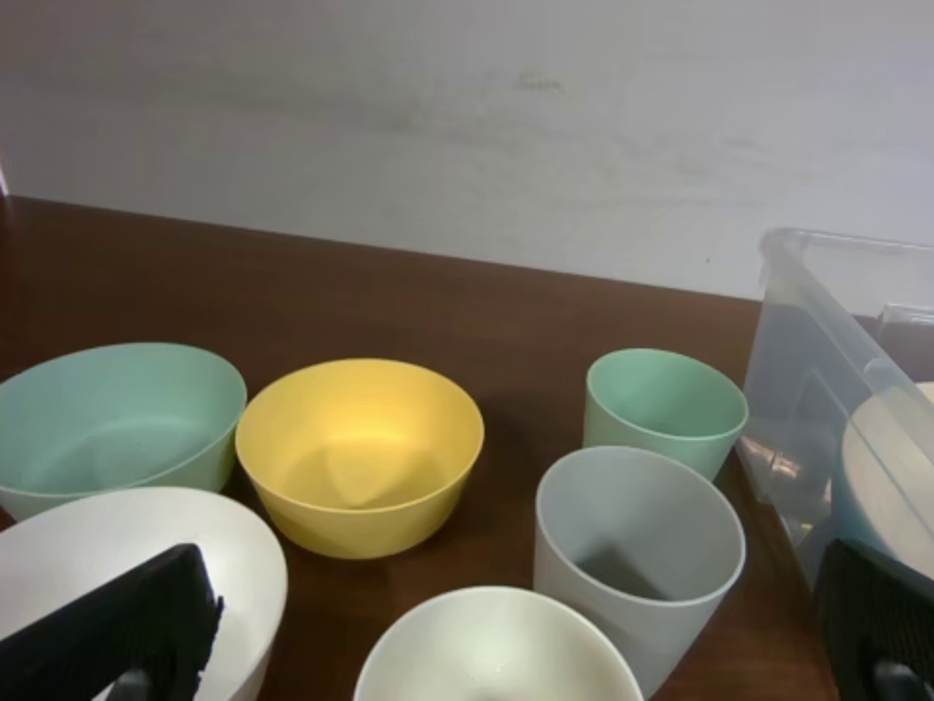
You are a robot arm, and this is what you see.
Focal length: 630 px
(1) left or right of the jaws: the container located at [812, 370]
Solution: My answer: right.
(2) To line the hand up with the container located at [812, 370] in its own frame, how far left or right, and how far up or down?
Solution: Move 145 millimeters to the right and 74 millimeters down.
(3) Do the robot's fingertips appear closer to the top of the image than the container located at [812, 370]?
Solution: No.
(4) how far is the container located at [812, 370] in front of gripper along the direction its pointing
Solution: Around 207 millimeters to go.
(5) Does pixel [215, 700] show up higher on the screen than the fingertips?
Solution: No.
